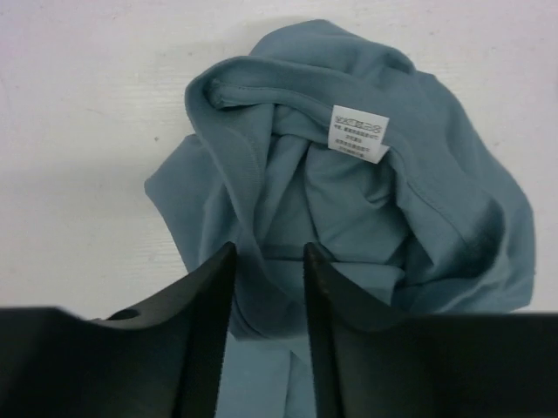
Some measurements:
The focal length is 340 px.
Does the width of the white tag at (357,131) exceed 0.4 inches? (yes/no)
yes
